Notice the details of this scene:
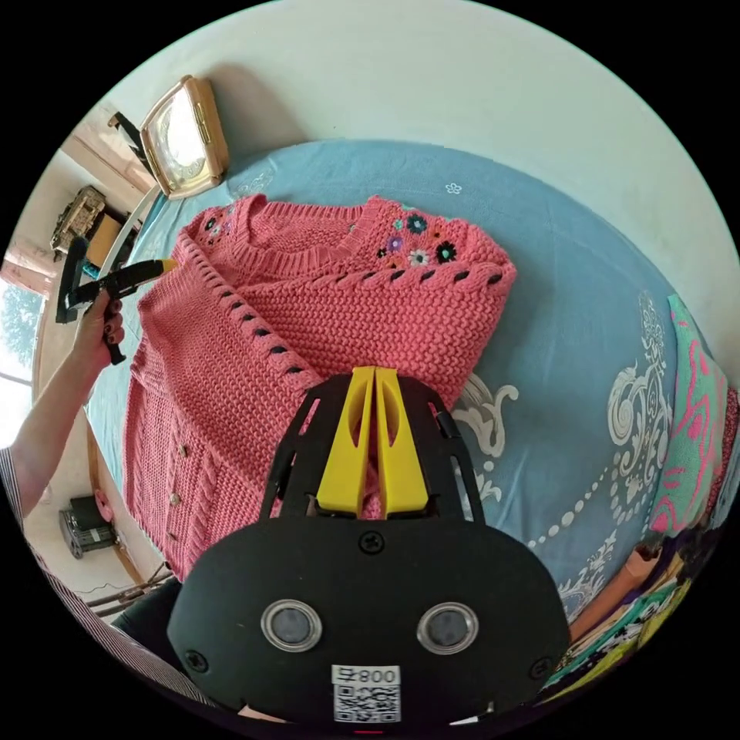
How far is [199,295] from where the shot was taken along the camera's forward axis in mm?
202

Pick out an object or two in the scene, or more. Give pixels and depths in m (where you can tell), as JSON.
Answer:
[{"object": "pink sweater", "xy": [331, 308], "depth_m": 0.176}, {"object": "blue bedspread", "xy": [586, 308]}]

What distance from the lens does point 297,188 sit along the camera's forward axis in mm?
238

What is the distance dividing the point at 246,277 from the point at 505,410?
0.308 meters

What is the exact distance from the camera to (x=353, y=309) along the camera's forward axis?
0.567ft

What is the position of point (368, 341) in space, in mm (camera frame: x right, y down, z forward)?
(-3, -26, 167)

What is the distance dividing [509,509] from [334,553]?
19.6 cm

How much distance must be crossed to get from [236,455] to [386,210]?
284mm

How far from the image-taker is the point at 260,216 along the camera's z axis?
0.719ft

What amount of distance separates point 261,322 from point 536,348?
10.02 inches

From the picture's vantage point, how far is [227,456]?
0.166 metres

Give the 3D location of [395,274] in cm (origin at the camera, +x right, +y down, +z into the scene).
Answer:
(1.8, -8.2, 16.3)

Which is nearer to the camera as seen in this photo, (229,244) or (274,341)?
(274,341)

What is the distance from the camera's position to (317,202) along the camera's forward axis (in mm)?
226

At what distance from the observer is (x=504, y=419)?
167 mm

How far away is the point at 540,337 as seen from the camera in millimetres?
166

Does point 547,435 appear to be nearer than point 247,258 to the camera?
Yes
